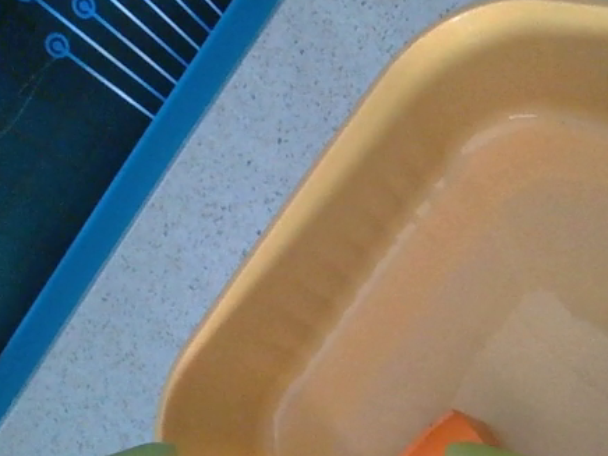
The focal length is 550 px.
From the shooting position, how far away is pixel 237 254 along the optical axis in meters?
0.341

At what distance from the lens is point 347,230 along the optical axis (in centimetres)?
25.7

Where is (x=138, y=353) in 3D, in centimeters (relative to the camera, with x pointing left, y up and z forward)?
(10.9, -8.3, 35.3)

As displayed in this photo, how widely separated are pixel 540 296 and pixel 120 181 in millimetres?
370

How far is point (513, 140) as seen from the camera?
258 mm

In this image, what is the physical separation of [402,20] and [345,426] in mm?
246

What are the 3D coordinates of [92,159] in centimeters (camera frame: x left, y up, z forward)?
(18.3, 5.9, 47.6)

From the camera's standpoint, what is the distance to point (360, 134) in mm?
241

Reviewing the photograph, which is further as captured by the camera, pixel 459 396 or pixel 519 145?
pixel 519 145

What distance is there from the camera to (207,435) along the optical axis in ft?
0.774

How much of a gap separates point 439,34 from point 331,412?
0.174m

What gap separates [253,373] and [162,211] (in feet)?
0.634

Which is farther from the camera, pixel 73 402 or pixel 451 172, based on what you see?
pixel 73 402

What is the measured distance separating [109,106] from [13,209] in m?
0.117

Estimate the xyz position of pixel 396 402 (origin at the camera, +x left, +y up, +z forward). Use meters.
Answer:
(-0.041, -0.078, 0.238)

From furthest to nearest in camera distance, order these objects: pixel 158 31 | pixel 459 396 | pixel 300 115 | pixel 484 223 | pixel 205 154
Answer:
pixel 158 31 → pixel 205 154 → pixel 300 115 → pixel 484 223 → pixel 459 396

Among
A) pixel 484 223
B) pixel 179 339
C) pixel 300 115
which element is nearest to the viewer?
pixel 484 223

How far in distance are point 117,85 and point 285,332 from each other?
30.9 cm

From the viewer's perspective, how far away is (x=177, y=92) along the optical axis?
0.492 metres

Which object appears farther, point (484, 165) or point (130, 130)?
point (130, 130)

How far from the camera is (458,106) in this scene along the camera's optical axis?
0.255 metres

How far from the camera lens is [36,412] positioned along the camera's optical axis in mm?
389

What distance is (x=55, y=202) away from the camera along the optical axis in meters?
0.468
